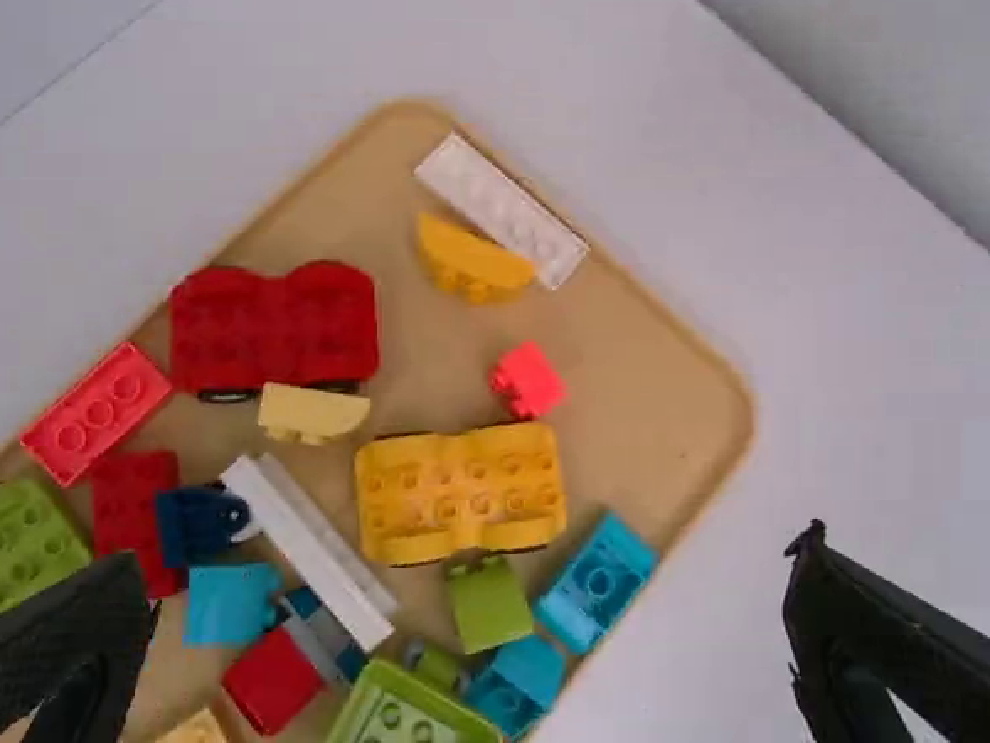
The sideways correction needed to align the end effector with the small red block at (531, 379) is 3.1 cm right.
The sideways correction needed to align the end effector with the white long block at (502, 209) is 1.9 cm right.
Along the gripper's pointing direction, the white long block at (502, 209) lies ahead of the fingertips by 27.4 cm.
The axial distance from the jaws to the small red block at (531, 379) is 20.3 cm.
